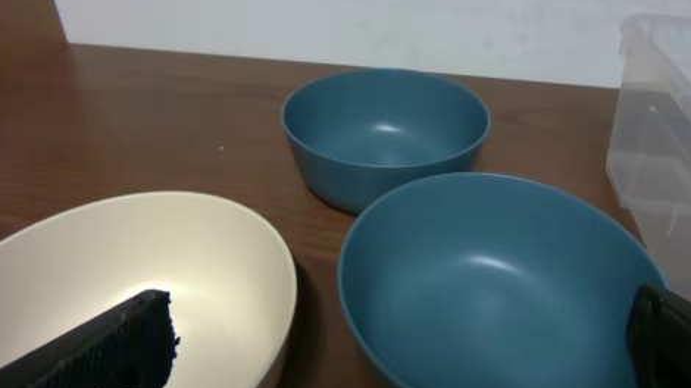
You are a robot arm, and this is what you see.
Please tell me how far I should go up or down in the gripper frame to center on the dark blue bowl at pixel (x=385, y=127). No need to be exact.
Down by 5 inches.
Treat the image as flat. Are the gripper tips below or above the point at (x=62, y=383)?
Above.
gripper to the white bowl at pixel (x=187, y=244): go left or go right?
Left.
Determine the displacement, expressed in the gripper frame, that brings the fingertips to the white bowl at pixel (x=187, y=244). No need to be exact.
Left by 5 inches, down by 4 inches, forward by 6 inches.
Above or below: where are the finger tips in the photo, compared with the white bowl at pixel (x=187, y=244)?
Below.
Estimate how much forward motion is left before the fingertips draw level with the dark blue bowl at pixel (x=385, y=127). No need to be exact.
About 14 inches.
